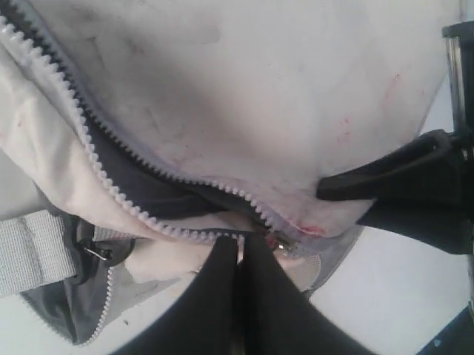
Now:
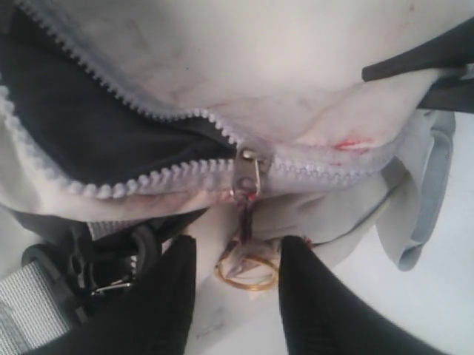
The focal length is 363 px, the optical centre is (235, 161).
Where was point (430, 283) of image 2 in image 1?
[386, 284]
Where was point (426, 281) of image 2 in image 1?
[383, 281]
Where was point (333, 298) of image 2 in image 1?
on the gripper
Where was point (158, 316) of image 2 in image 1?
on the gripper
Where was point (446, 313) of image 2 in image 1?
[395, 309]
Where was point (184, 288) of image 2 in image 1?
on the gripper
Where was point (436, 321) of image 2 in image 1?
[386, 314]
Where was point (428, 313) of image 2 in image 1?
[380, 307]
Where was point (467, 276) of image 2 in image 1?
[418, 284]
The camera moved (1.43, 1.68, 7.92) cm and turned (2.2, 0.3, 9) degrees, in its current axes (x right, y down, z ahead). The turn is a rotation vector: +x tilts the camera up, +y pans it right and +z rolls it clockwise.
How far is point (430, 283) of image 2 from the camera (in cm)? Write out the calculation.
In image 1: (386, 284)
Lens distortion: small
With the camera's turn undone = (386, 284) rotated by (-2.2, -0.3, -9) degrees = (404, 274)
Disparity in x = 404 − 430 = -26 px
Pixels from centre = 404 − 235 = 169 px
Depth = (focal length × move right − pixels from centre × move ahead) / disparity = (363 × 1.43 − 169 × 7.92) / (-26) = (519.09 − 1338.48) / (-26) = -819.39 / (-26) = 31.5 cm
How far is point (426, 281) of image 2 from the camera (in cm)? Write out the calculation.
In image 1: (383, 281)
Lens distortion: small
With the camera's turn undone = (383, 281) rotated by (-2.2, -0.3, -9) degrees = (401, 271)
Disparity in x = 401 − 426 = -25 px
Pixels from centre = 401 − 235 = 166 px
Depth = (focal length × move right − pixels from centre × move ahead) / disparity = (363 × 1.43 − 166 × 7.92) / (-25) = (519.09 − 1314.72) / (-25) = -795.63 / (-25) = 31.8 cm
